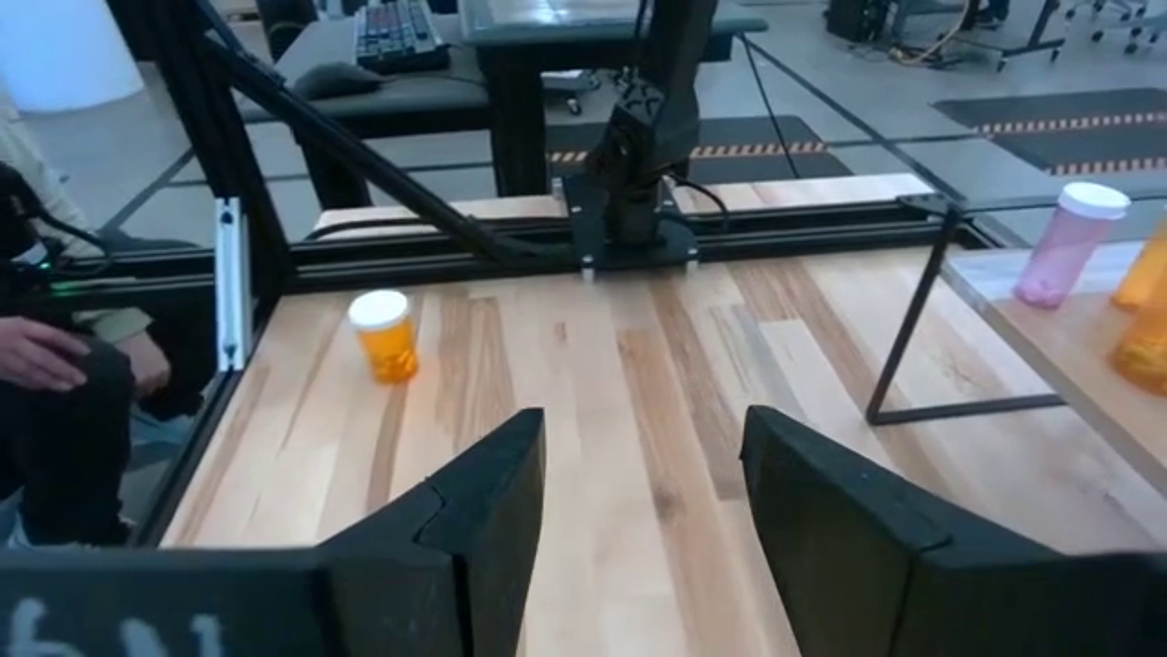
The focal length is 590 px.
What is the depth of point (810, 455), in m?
0.082
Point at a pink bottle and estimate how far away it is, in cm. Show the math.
Pixel: (1091, 207)
Opposite edges: (1041, 306), (1102, 186)
Span in the image = √((1102 − 1041)² + (306 − 186)²) = 135 px
True span ≈ 6.4 cm
Distance = focal length × true span ÷ span in the image = 590 × 6.4 ÷ 135 = 28.0 cm
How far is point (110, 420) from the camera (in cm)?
88.4
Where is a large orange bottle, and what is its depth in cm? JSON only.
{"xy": [1127, 292], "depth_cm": 30.8}
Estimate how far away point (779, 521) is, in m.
0.089
